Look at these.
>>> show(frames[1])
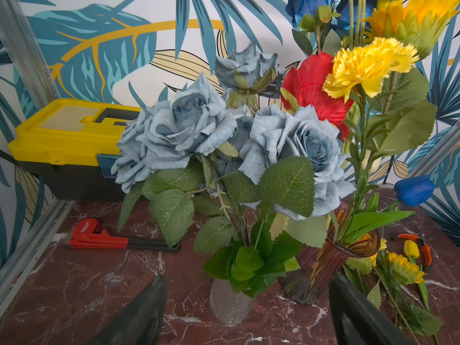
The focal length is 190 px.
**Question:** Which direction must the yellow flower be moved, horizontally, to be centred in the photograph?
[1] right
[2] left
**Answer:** 2

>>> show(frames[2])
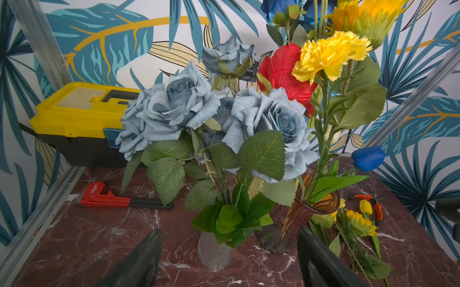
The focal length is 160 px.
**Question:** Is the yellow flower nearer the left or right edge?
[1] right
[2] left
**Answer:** 1

